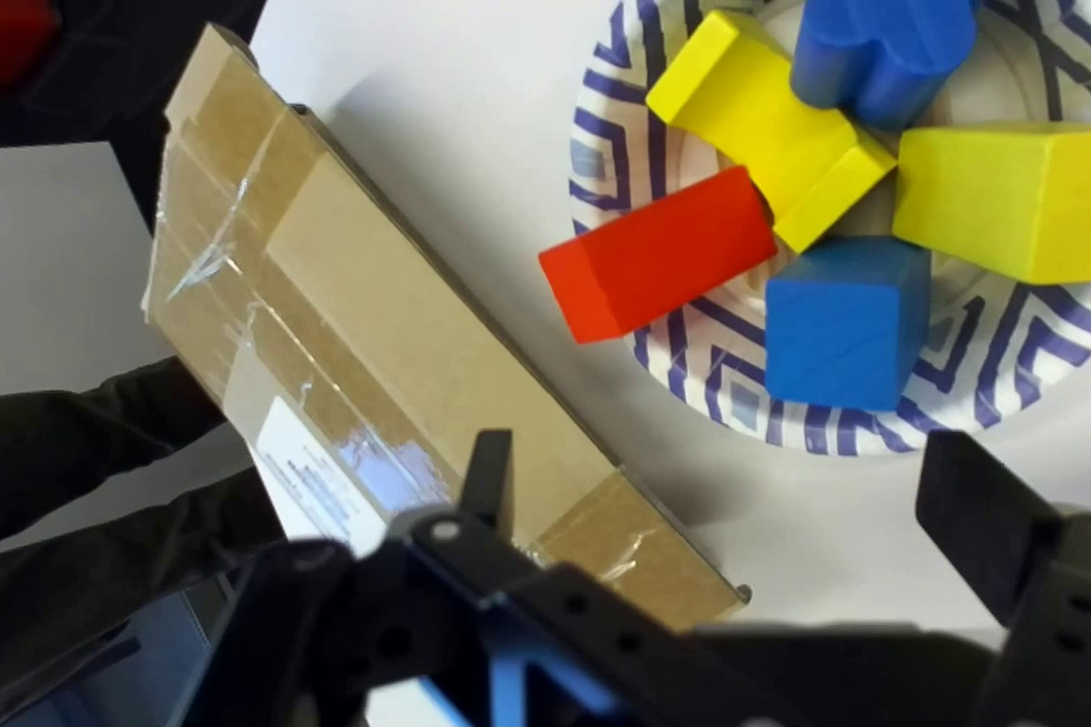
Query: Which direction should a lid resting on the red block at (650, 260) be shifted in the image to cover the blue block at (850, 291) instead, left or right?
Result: right
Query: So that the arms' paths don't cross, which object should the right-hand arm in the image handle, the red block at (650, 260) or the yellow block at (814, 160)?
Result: the yellow block
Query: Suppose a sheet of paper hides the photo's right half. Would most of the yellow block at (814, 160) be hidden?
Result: yes
